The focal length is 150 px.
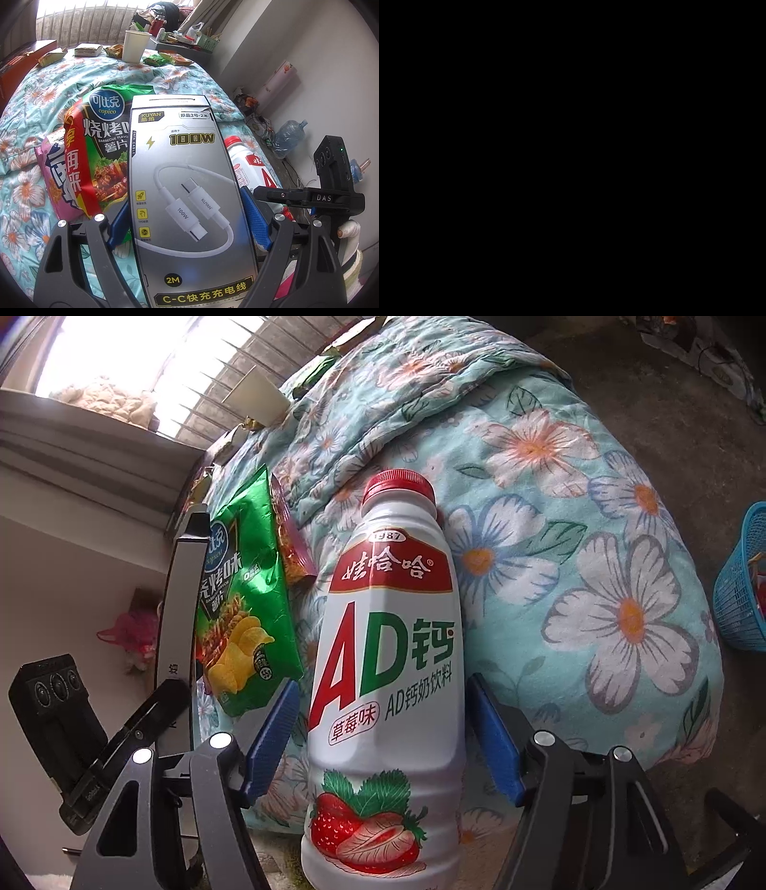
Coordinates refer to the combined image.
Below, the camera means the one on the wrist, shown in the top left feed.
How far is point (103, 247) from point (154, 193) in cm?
4.9

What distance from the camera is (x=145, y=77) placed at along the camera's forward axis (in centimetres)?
28.7

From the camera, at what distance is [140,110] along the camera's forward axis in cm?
12.1

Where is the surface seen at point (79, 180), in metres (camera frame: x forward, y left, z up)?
(0.107, 0.106, -0.028)

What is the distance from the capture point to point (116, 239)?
6.3 cm

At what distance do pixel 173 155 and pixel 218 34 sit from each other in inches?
58.57

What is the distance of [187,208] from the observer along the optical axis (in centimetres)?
8.8

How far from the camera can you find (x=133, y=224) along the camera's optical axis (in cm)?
8.0

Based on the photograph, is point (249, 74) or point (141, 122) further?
point (249, 74)

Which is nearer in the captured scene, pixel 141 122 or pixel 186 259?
pixel 186 259

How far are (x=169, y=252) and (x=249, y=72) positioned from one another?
1.750m

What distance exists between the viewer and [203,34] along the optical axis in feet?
3.227

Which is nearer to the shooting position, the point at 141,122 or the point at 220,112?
the point at 141,122

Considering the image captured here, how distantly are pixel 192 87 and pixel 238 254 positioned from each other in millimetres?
340

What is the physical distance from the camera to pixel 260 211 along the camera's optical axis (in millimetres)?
78

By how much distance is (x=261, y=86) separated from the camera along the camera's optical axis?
1.345 m

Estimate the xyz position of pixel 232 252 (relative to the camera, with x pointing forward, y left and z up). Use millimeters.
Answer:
(74, -27, -66)
